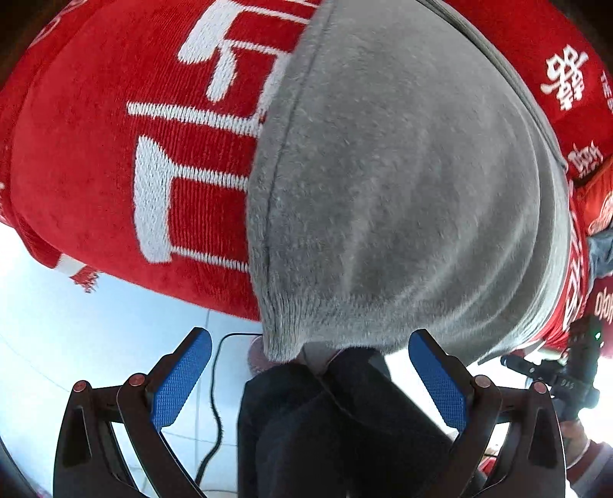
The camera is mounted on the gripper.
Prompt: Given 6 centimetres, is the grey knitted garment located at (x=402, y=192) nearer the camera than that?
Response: No

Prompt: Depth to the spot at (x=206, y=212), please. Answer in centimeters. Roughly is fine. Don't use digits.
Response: Ten centimetres

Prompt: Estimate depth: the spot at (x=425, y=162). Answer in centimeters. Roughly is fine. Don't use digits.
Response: Nine centimetres

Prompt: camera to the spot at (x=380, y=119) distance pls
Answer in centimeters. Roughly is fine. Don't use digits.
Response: Eight centimetres

